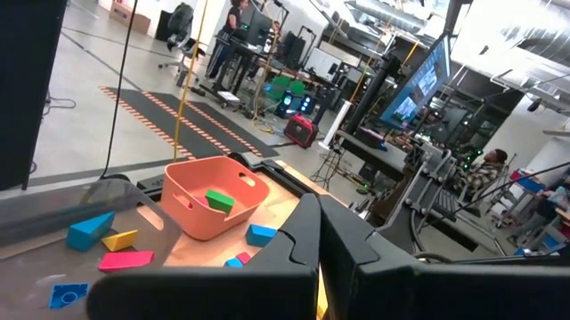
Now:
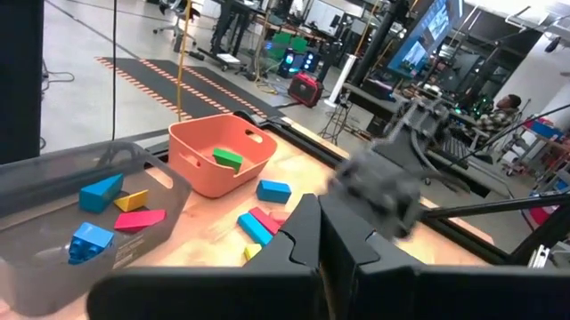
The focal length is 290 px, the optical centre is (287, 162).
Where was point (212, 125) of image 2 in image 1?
[207, 167]
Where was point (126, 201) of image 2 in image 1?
[114, 240]
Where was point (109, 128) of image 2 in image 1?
[104, 157]
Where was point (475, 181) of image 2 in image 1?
[463, 235]
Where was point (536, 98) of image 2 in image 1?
[521, 153]
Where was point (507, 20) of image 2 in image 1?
[491, 80]
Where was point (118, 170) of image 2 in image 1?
[110, 207]
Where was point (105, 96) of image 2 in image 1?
[104, 124]
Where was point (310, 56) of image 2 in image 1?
[307, 99]
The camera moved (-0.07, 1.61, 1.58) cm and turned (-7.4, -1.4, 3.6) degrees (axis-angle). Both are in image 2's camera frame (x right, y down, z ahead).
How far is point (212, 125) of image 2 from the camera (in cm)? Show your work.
In image 1: (207, 167)
Lens distortion: small
Without the rotation = (207, 167) rotated by (7.4, 1.4, -3.6) degrees = (213, 134)
Shift in y = 134 - 125 = 9 px, too small to triangulate
Estimated depth ≈ 59.3 cm
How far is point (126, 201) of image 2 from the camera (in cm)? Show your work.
In image 1: (114, 240)
Lens distortion: small
Without the rotation = (114, 240) rotated by (7.4, 1.4, -3.6) degrees = (132, 210)
Shift in y = 210 - 201 = 9 px, too small to triangulate
Estimated depth ≈ 39.9 cm
